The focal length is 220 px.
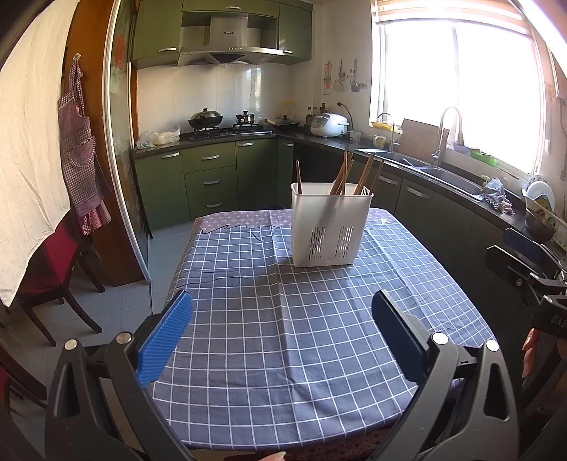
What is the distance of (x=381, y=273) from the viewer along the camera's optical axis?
41.8 cm

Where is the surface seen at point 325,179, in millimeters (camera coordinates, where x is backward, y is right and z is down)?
(-1471, 303, -367)

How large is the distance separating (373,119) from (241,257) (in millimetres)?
1707

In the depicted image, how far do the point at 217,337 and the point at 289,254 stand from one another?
9.41 inches

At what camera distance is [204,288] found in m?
0.380

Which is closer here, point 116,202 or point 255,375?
point 255,375

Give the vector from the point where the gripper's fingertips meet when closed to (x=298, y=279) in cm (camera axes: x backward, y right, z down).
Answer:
(-27.5, 3.2, 5.5)

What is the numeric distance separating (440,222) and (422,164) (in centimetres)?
56.3

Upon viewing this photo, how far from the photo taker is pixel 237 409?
0.197m

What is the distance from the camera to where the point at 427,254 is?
18.49 inches

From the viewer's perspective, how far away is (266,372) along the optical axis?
9.77 inches

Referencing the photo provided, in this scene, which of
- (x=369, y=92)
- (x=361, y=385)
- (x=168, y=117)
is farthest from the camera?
(x=168, y=117)

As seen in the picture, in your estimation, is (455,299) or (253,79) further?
(253,79)

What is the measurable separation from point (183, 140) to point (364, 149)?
1482 mm

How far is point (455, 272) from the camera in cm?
74.5

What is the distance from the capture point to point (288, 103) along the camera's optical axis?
86.96 inches

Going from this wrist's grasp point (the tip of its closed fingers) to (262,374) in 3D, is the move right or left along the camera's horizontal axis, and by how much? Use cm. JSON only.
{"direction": "left", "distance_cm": 2.6}

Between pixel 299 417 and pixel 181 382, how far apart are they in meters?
0.159

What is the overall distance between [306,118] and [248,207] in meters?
1.103

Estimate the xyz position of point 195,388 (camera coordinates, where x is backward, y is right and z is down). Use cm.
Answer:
(-21.5, -11.3, 20.5)

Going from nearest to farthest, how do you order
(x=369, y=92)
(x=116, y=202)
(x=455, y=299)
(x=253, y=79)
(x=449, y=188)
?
(x=455, y=299)
(x=449, y=188)
(x=116, y=202)
(x=369, y=92)
(x=253, y=79)

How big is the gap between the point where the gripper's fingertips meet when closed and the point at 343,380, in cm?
21.0

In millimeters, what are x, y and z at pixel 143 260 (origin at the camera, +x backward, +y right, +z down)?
(-1212, -903, 184)

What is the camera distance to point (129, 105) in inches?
49.26

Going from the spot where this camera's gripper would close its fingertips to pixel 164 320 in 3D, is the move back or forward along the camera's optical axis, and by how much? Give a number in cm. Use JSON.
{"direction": "back", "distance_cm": 4.9}

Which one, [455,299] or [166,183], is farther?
[166,183]

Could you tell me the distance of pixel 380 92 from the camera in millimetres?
1439
